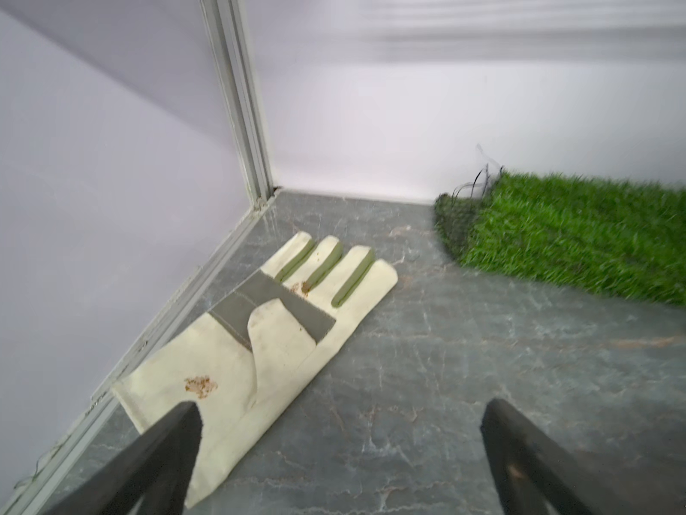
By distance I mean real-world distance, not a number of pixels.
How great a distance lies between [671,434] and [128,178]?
502mm

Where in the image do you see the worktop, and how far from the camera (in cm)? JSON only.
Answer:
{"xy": [498, 379], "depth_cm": 24.2}

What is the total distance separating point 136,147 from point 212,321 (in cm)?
19.3

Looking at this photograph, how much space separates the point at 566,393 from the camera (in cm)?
23.2

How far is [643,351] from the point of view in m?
0.255

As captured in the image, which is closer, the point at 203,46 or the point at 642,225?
the point at 642,225

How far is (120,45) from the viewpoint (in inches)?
10.95

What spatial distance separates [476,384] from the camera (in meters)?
0.240

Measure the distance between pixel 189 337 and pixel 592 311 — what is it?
38.8 centimetres

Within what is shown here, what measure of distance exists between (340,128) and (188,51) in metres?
0.221

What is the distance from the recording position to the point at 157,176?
0.330 metres

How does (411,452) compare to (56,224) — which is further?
(56,224)

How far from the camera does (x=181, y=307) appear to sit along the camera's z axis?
317 mm

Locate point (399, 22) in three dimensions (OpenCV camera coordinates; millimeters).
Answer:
(68, -268, 350)

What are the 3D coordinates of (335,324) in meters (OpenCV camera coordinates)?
(-0.008, 0.061, 0.281)

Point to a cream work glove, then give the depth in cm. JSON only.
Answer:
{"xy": [276, 357], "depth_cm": 25.3}

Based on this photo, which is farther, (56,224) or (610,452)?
(56,224)

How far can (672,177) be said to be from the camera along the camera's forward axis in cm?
38.1

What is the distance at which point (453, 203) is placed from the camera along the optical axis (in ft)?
1.309
